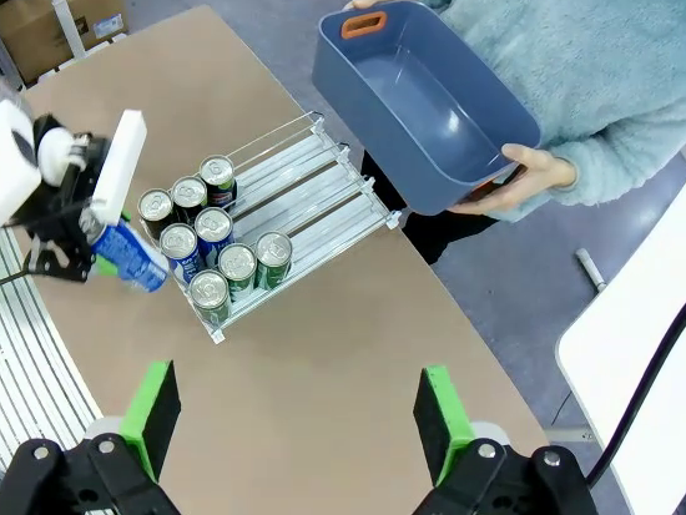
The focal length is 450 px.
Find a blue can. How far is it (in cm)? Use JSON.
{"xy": [178, 238], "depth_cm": 59.4}
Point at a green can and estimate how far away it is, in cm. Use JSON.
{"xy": [272, 250], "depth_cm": 60.3}
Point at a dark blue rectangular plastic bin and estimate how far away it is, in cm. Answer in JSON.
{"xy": [424, 106], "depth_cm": 61.6}
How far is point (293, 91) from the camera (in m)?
1.956
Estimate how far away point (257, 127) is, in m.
0.832
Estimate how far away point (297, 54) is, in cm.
202.5
